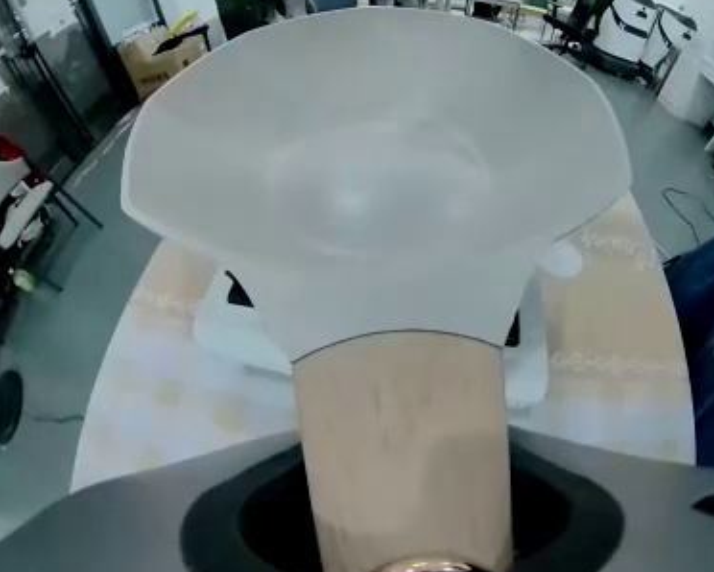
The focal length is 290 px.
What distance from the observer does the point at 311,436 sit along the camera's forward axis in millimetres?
110

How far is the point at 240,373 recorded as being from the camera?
0.887ft

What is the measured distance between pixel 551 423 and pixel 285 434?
236 mm

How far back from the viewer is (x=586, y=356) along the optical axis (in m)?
0.234

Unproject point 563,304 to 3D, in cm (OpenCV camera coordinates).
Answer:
(22.1, 2.0, 26.5)

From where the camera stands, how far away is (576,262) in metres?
0.289

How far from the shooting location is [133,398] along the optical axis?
0.871 ft

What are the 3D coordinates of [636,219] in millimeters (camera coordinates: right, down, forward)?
(410, -100, 309)

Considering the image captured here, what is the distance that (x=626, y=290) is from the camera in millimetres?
261

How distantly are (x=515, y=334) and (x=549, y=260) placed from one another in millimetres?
173

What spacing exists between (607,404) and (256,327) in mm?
321

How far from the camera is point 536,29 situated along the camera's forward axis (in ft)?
10.171

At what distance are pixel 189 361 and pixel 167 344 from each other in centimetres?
3.9

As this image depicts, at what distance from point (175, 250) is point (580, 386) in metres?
0.500

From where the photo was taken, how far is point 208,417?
0.251 m

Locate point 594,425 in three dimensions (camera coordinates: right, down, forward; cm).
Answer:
(21.4, 13.1, 19.9)

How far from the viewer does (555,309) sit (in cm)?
26.3
